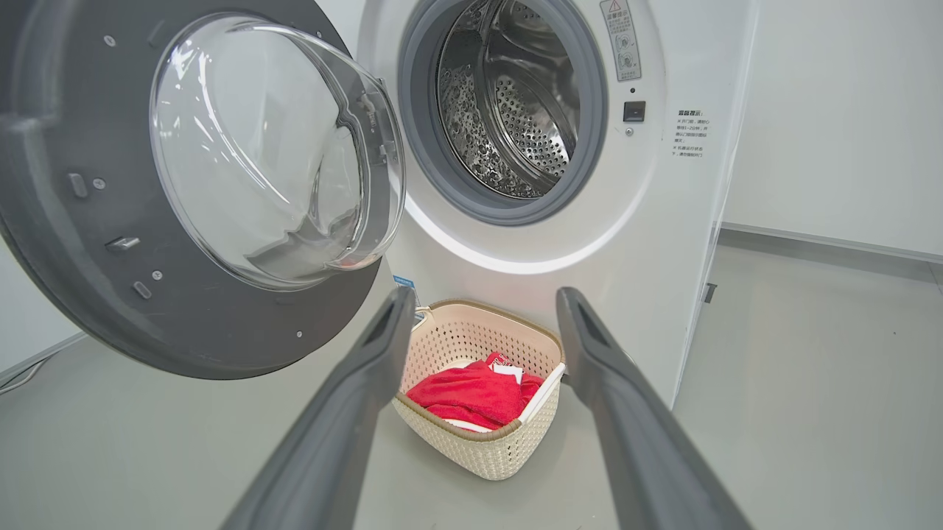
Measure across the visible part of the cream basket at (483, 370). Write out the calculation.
Real size ≈ 25.8 cm
Opposite edges: (459, 464), (500, 310)
Size in the image = √((500 − 459)² + (464 − 310)²) = 159 px
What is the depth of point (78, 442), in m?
0.687
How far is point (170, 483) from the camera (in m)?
0.593
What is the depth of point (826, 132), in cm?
70.6
